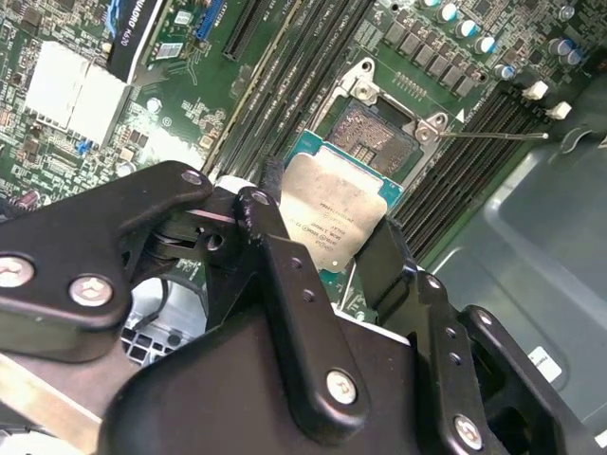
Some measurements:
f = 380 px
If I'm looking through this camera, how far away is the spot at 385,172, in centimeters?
24.1
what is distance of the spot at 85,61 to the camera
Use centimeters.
20.1
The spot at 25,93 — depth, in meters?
0.213
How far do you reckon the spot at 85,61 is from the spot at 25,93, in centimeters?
4.6
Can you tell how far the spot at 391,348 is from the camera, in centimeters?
8.7
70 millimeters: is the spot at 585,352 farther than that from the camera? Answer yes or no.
yes
